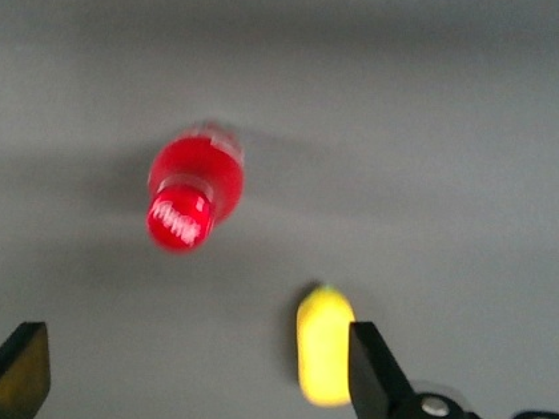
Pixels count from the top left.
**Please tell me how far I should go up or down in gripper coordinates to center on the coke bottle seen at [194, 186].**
0.033 meters up

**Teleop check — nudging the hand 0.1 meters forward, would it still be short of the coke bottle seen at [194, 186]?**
no

